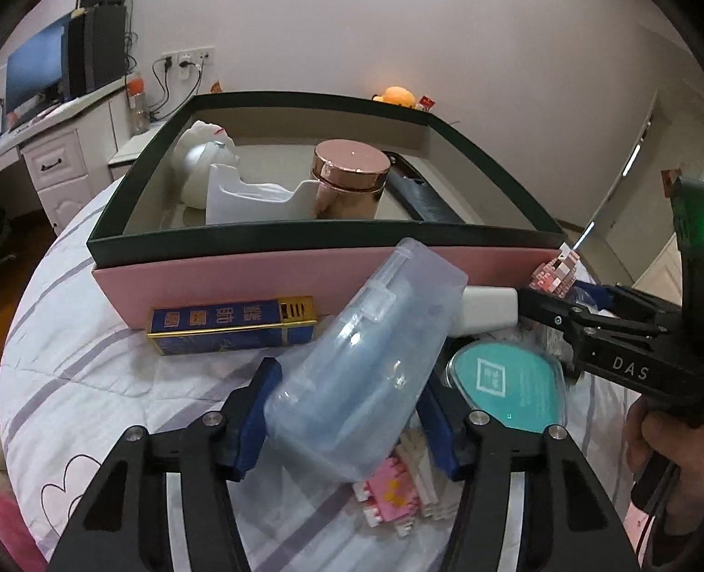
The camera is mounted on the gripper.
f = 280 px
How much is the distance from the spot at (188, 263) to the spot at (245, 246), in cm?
2.4 centimeters
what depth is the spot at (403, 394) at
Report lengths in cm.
7.9 centimeters
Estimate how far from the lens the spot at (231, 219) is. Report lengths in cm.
11.5 centimeters
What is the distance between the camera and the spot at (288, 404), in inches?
2.8 inches
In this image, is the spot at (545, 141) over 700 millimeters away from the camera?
yes
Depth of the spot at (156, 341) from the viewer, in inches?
4.0 inches
